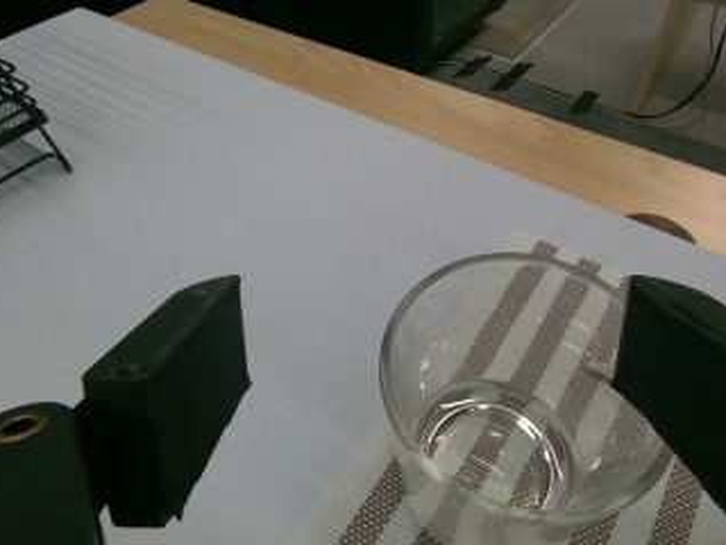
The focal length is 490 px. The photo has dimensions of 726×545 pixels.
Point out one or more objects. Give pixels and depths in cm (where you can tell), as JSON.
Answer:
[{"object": "brown-and-white striped placemat", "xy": [695, 505], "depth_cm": 17.1}, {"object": "clear glass bowl", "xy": [520, 403]}, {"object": "white desk", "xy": [193, 194], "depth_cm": 30.1}]

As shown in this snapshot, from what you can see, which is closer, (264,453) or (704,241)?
(264,453)

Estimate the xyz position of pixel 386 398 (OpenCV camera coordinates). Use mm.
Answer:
(6, 30, 118)

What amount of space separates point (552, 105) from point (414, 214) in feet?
4.481

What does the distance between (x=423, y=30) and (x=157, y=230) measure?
1345mm

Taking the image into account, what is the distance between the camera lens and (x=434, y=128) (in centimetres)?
35.9

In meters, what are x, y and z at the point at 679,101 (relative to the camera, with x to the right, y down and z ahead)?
(0.931, -0.504, 1.388)

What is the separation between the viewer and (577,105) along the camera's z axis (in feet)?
4.688

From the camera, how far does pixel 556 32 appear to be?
1707mm

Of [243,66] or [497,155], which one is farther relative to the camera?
[243,66]

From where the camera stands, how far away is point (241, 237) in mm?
275

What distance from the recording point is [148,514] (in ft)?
0.230

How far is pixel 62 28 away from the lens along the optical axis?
460 millimetres

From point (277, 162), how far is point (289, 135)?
2.8 cm

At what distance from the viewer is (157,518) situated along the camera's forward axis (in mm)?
70

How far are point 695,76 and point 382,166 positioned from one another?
1.630 m

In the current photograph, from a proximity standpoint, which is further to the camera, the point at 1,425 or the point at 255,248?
the point at 255,248

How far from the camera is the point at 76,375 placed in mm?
229
